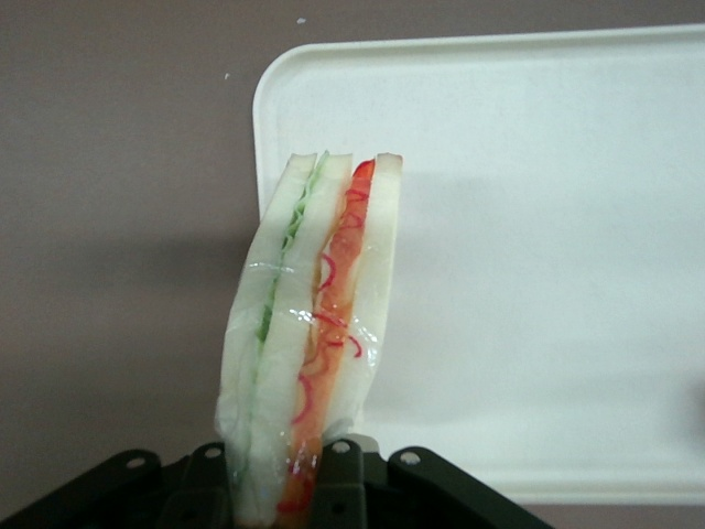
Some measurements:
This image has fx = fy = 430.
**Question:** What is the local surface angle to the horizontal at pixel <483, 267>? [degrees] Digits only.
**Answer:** 1

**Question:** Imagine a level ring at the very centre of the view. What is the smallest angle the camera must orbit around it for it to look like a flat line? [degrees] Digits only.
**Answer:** 81

